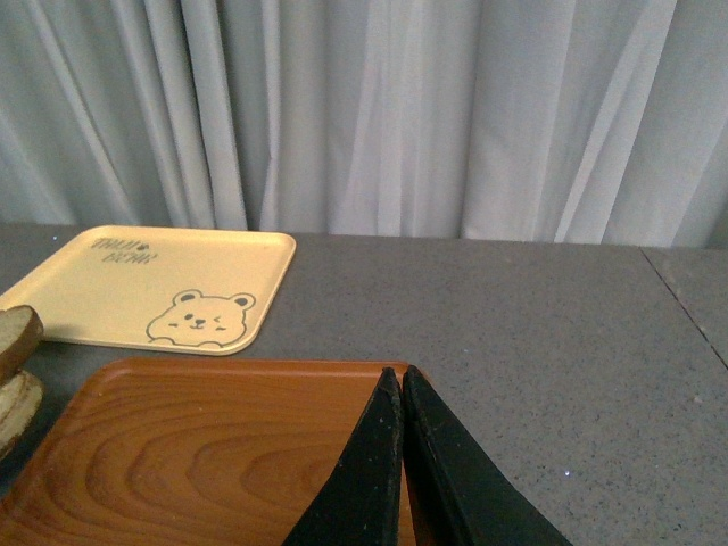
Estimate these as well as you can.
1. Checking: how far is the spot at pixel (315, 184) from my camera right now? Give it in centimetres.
62.2 cm
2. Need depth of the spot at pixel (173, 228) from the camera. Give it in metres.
0.639 m
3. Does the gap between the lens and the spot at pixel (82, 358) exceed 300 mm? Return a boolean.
true
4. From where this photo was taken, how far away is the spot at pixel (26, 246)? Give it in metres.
0.626 m
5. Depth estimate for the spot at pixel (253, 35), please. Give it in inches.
20.1 in
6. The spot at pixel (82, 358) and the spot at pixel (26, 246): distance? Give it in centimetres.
29.2 cm
